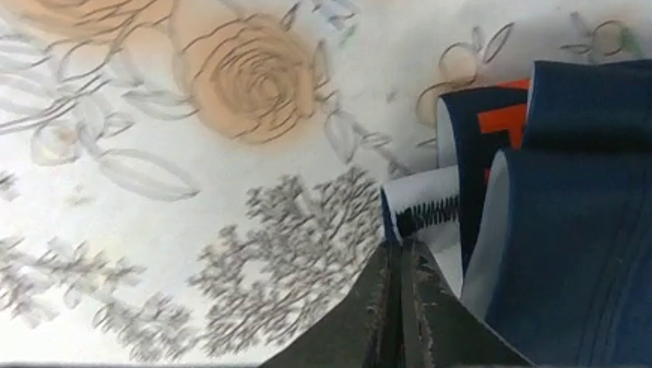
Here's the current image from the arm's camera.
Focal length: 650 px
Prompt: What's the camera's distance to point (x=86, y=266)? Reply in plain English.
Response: In this image, the depth of point (x=86, y=266) is roughly 15.1 cm.

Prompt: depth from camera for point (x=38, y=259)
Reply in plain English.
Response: Point (x=38, y=259) sits 14.9 cm from the camera.

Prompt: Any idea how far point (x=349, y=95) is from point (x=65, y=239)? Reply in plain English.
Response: Straight-line distance, point (x=349, y=95) to point (x=65, y=239): 6.9 cm.

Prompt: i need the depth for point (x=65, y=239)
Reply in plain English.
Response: Point (x=65, y=239) sits 14.9 cm from the camera.

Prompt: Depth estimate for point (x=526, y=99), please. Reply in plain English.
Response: The picture puts point (x=526, y=99) at a depth of 13.5 cm.

